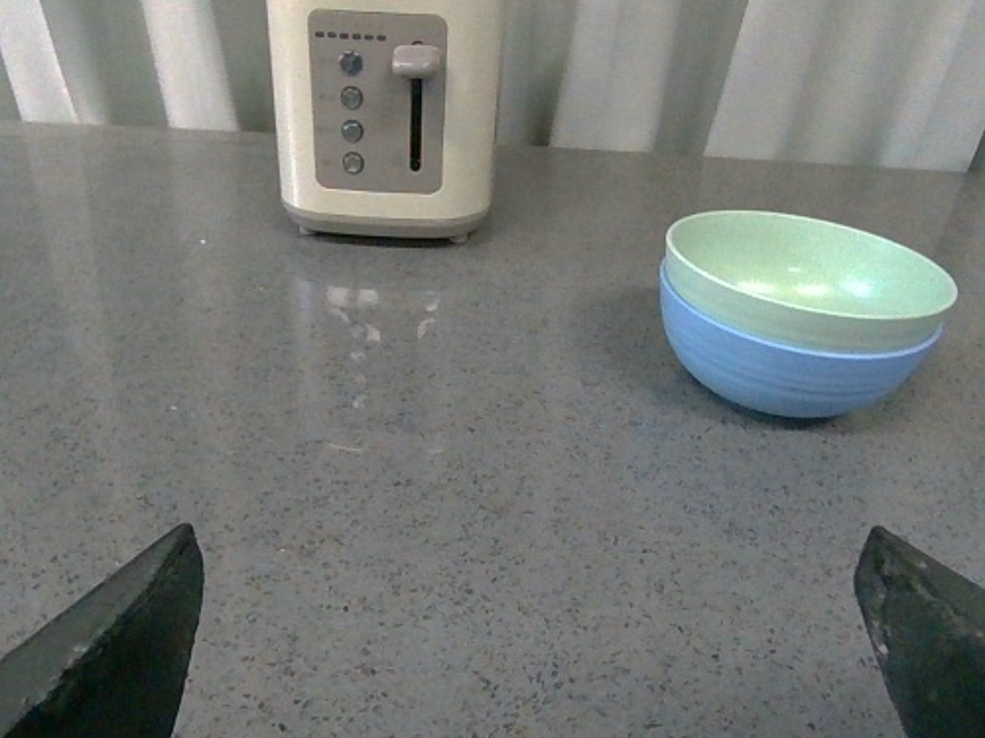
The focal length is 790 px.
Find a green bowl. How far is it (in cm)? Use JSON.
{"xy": [785, 278], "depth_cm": 44.3}
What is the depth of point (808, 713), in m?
0.248
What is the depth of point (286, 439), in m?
0.363
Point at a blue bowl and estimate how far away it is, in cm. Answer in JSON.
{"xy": [767, 376], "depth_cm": 35.1}
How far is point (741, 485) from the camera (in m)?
0.345
